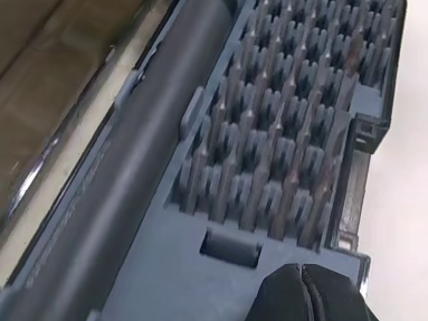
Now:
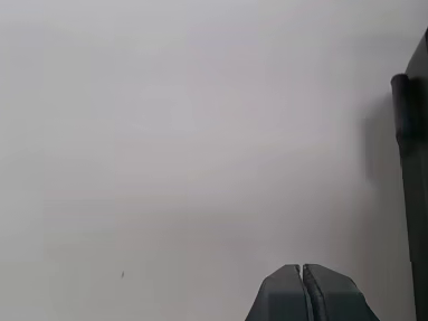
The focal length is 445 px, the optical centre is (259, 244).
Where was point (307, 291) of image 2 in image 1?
on the gripper
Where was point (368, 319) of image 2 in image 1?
on the gripper
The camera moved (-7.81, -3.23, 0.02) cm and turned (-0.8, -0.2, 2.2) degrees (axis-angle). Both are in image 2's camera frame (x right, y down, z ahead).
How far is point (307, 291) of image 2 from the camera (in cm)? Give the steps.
Match in image 1: it moves with the camera, so can't triangulate
Estimated depth ≈ 7.7 cm
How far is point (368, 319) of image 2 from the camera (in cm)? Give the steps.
Match in image 1: it moves with the camera, so can't triangulate
Estimated depth ≈ 7.0 cm
